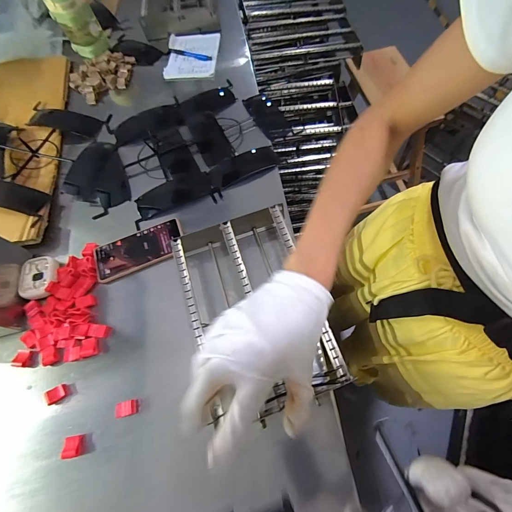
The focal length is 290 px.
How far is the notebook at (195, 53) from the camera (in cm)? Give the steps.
Opposite edges: (164, 79), (220, 34)
Actual span ≈ 19.3 cm
Span in pixels = √((220 − 164)² + (79 − 34)²) = 72 px
Distance from the camera = focal length × actual span / span in pixels = 290 × 19.3 / 72 = 77.7 cm
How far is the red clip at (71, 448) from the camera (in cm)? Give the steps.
Opposite edges: (72, 435), (72, 458)
Actual span ≈ 3.3 cm
Span in pixels = 458 − 435 = 23 px
Distance from the camera = focal length × actual span / span in pixels = 290 × 3.3 / 23 = 41.6 cm
